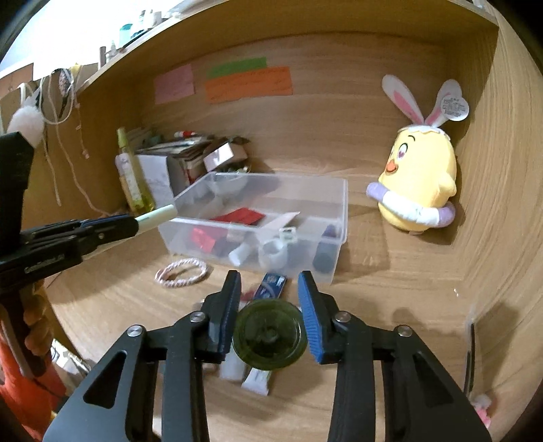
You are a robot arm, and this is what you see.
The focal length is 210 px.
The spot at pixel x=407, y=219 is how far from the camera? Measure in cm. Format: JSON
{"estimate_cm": 24}
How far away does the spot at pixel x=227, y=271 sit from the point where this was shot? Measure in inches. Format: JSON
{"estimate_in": 11}
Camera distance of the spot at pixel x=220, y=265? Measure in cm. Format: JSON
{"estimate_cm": 29}
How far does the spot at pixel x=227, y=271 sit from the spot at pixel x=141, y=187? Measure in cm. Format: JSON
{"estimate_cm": 32}
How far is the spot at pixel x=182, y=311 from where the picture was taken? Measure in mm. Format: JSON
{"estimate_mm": 225}
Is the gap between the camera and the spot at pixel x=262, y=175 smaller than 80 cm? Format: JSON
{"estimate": true}
